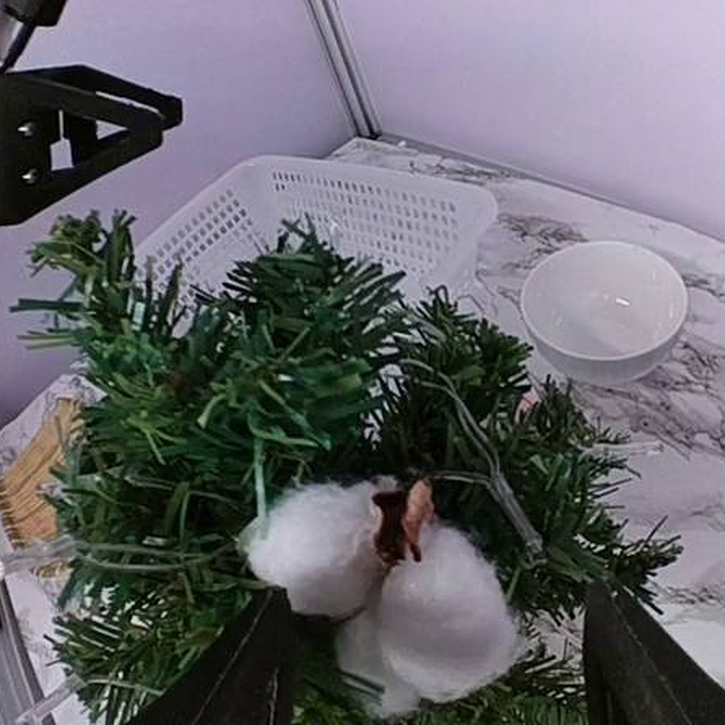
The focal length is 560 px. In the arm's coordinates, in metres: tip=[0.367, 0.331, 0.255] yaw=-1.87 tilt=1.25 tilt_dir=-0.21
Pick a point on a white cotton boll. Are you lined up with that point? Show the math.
White cotton boll: pixel (449, 636)
Where the gripper would land if lowered straight down: (438, 614)
Offset right in the picture ≈ 0.001 m
Offset up in the picture ≈ -0.004 m
Picture right, in the arm's axes = (cos(yaw), sin(yaw)) = (cos(-1.87), sin(-1.87)) = (-0.295, -0.956)
Picture up, in the arm's axes = (-sin(yaw), cos(yaw)) = (0.956, -0.295)
Move = offset right × picture right + offset up × picture up = 0.001 × (-0.295, -0.956) + (-0.004) × (0.956, -0.295) = (-0.004, 0.000) m
Target = tip + move = (0.367, 0.331) + (-0.004, 0.000) = (0.363, 0.331) m
Length of the move = √((-0.004)² + 0.000²) = 0.004 m
Lined up (within 0.02 m)? 0.004 < 0.02, so yes
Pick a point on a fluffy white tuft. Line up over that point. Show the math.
Fluffy white tuft: pixel (358, 647)
Where the gripper would land if lowered straight down: (438, 614)
Offset right in the picture ≈ -0.018 m
Offset up in the picture ≈ -0.005 m
Picture right, in the arm's axes = (cos(yaw), sin(yaw)) = (cos(-1.87), sin(-1.87)) = (-0.295, -0.956)
Picture up, in the arm's axes = (-sin(yaw), cos(yaw)) = (0.956, -0.295)
Move = offset right × picture right + offset up × picture up = -0.018 × (-0.295, -0.956) + (-0.005) × (0.956, -0.295) = (0.001, 0.019) m
Target = tip + move = (0.367, 0.331) + (0.001, 0.019) = (0.368, 0.350) m
Length of the move = √(0.001² + 0.019²) = 0.019 m
Lined up already (within 0.02 m)? 0.019 < 0.02, so yes
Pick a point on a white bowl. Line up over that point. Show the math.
White bowl: pixel (603, 306)
Where the gripper would land if lowered straight down: (438, 614)
Offset right in the picture ≈ 0.084 m
Offset up in the picture ≈ 0.279 m
Picture right, in the arm's axes = (cos(yaw), sin(yaw)) = (cos(-1.87), sin(-1.87)) = (-0.295, -0.956)
Picture up, in the arm's axes = (-sin(yaw), cos(yaw)) = (0.956, -0.295)
Move = offset right × picture right + offset up × picture up = 0.084 × (-0.295, -0.956) + 0.279 × (0.956, -0.295) = (0.242, -0.163) m
Target = tip + move = (0.367, 0.331) + (0.242, -0.163) = (0.609, 0.168) m
Length of the move = √(0.242² + (-0.163)²) = 0.292 m
Lined up already (within 0.02 m)? 0.292 ≥ 0.02, so no
